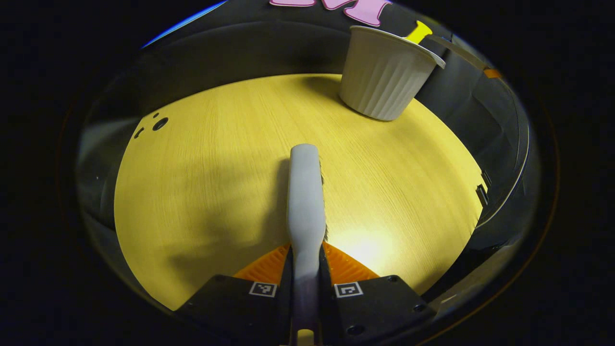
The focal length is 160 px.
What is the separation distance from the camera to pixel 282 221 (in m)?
0.16

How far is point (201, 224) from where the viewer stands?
5.66 inches

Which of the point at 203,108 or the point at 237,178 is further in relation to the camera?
the point at 203,108

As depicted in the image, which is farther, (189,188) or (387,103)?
(387,103)

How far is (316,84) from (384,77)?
0.673 feet

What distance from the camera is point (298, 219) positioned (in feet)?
0.37

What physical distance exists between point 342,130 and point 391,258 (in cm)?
23.6

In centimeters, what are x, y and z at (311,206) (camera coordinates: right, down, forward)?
(0.4, 2.7, 11.6)

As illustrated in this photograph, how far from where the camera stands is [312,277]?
0.09 metres

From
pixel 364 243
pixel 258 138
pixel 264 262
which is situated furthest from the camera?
pixel 258 138

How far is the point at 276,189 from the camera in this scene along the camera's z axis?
0.18m

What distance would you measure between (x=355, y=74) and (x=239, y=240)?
34.1cm

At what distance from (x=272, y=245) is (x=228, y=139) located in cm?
18.2

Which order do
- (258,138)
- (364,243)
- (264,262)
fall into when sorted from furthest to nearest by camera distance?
(258,138) > (364,243) > (264,262)

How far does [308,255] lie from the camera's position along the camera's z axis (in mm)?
99

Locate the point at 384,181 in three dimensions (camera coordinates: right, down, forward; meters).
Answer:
(0.113, 0.009, 0.203)

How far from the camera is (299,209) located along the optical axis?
115mm

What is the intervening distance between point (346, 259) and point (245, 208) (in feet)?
0.40

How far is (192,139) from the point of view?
8.05 inches

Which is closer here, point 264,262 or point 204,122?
point 264,262

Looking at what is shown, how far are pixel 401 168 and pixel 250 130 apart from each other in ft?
0.84

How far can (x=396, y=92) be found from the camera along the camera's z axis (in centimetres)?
20.2

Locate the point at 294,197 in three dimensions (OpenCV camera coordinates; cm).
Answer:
(-1.0, 1.9, 12.2)
